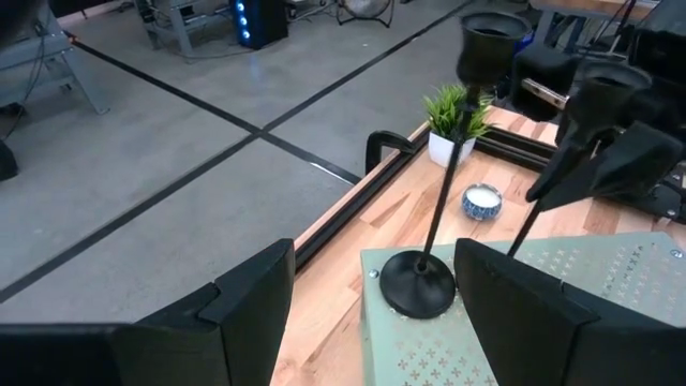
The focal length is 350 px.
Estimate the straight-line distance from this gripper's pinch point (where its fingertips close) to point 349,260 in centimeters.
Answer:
45.2

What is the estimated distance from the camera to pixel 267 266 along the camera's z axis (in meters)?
0.083

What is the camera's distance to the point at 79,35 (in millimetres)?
3892

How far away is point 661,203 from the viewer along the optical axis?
57.7 centimetres

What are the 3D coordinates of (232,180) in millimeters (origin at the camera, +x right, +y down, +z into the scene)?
(-669, -99, 2058)

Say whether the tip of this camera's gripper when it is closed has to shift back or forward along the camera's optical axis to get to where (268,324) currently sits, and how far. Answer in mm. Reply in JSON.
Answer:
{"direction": "back", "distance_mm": 28}

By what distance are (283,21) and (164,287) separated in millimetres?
2985

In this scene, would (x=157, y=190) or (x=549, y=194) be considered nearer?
(x=549, y=194)

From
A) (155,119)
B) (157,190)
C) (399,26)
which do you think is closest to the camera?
(157,190)

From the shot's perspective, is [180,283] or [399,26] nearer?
[180,283]

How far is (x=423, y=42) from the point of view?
11.832 feet

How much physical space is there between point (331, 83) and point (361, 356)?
9.155 ft

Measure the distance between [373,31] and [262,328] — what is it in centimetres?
423.5

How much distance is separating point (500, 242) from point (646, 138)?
18.9cm

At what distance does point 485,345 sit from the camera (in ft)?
0.291

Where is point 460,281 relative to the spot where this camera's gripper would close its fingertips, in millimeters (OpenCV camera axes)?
(24, 6, -6)

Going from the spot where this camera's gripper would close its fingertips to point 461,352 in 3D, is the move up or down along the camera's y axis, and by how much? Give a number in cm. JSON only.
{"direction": "down", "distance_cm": 10.9}

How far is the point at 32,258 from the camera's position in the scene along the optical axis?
65.28 inches

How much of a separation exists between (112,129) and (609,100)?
2985 millimetres

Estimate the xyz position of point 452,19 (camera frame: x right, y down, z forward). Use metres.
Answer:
(1.282, -2.109, 4.101)

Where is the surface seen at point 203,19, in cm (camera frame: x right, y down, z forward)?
(-139.8, -174.9, 339.5)

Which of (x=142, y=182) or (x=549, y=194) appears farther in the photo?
(x=142, y=182)

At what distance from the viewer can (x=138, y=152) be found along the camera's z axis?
2.275 meters

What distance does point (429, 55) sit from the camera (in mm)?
3371

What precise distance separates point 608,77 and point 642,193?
0.104m

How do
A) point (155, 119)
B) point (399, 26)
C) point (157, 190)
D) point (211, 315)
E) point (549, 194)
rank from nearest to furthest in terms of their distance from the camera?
point (211, 315) < point (549, 194) < point (157, 190) < point (155, 119) < point (399, 26)

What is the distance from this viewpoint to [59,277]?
1579 mm
